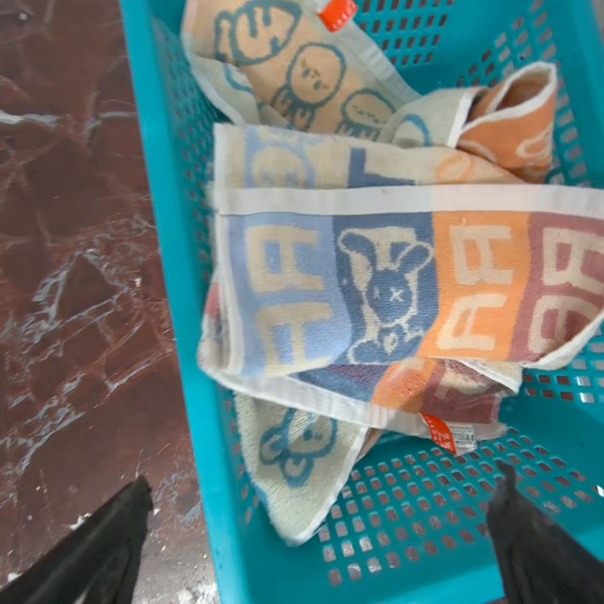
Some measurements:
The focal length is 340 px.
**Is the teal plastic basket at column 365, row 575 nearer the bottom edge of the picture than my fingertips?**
yes

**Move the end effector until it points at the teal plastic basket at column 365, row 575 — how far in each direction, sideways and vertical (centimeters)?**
right 2.7 cm; down 10.1 cm

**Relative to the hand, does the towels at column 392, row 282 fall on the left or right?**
right

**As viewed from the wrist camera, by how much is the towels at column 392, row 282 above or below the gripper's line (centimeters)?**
up 0.7 cm

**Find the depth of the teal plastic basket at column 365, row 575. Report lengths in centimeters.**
16.9 cm

